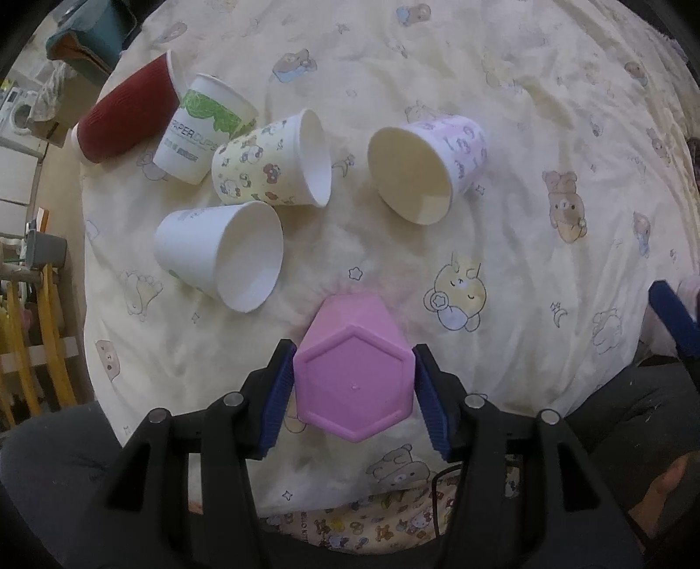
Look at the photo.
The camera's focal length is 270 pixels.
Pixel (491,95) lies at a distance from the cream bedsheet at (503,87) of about 25 mm.
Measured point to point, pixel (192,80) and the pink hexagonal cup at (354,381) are 246 mm apart.
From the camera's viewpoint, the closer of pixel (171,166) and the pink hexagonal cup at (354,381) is the pink hexagonal cup at (354,381).
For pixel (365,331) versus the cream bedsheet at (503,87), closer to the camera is pixel (365,331).
